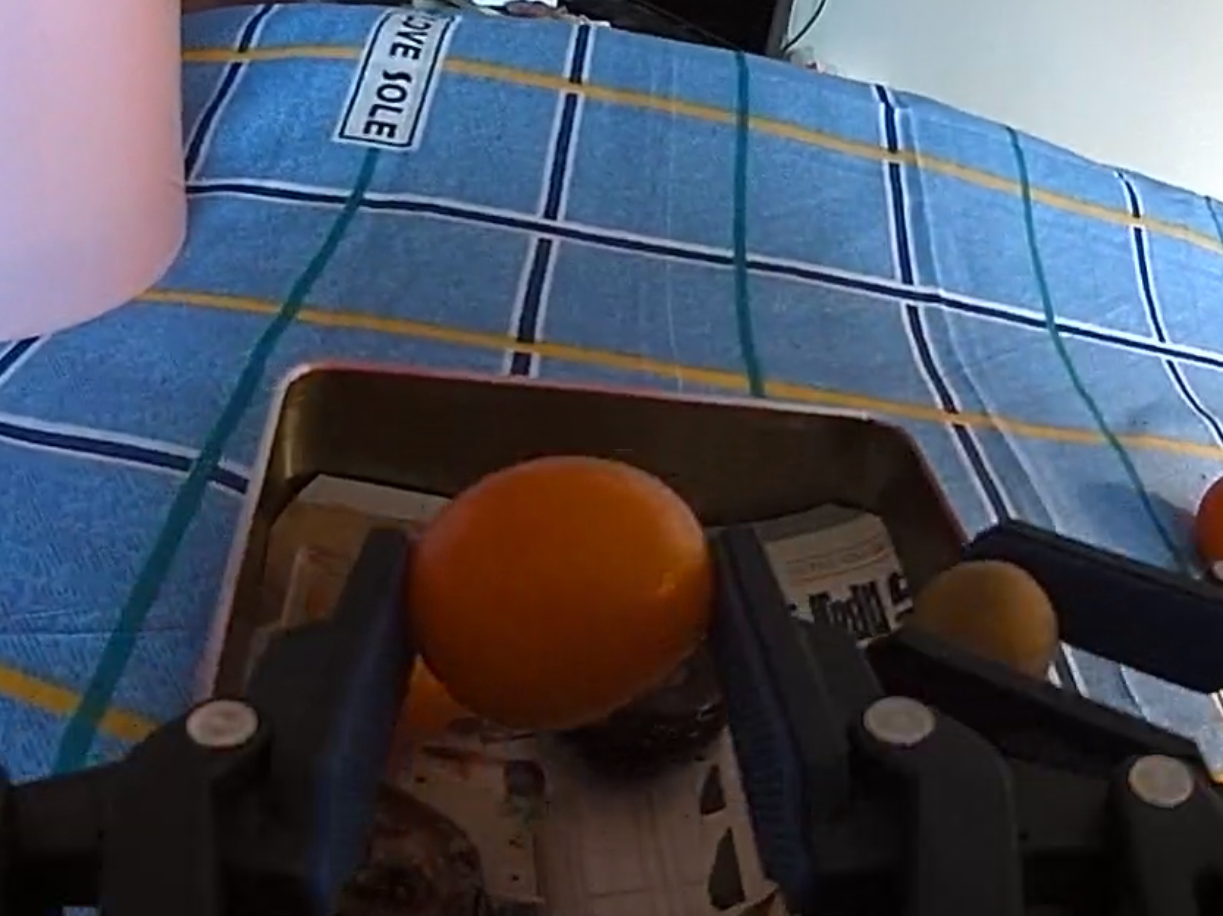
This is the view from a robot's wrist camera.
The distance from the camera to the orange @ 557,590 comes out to 0.099 metres.
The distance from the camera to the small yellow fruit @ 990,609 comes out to 0.118 metres.
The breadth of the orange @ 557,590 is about 0.037 metres.
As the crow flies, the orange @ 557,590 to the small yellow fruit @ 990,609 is 0.068 metres.
